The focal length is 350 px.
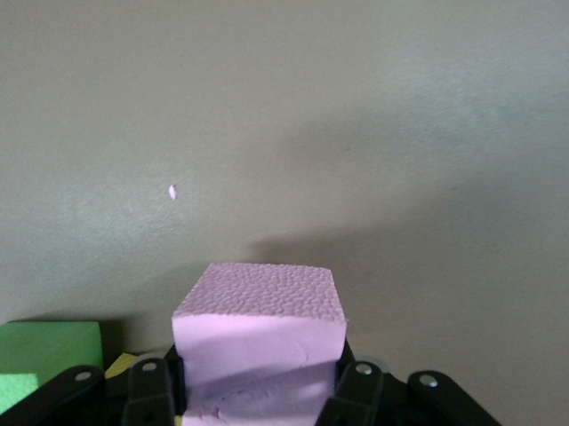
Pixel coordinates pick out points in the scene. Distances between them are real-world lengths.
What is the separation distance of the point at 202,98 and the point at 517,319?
0.811ft

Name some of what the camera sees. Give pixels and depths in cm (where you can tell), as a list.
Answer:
- yellow block [121,364]
- pink block [260,342]: 11.6 cm
- green block [44,355]: 18.2 cm

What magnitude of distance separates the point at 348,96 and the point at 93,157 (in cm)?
15.8

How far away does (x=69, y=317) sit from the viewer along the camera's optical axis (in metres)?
0.22

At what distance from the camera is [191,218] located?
21.3cm

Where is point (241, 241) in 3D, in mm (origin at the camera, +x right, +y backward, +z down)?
(-29, -216, 16)

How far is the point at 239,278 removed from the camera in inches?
5.71

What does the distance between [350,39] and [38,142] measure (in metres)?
0.20

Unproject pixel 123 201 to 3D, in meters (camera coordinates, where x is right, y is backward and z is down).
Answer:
(-0.101, -0.211, -0.010)

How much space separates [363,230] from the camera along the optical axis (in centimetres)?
21.7

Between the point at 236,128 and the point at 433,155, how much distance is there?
0.12 m

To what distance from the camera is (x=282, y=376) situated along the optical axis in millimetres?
120

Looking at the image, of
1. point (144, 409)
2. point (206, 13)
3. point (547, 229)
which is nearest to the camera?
point (144, 409)

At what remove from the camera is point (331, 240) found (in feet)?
0.71

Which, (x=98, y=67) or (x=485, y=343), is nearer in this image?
(x=98, y=67)

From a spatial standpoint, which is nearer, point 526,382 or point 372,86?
point 372,86

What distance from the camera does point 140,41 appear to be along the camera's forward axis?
0.655ft

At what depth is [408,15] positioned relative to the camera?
0.20 m
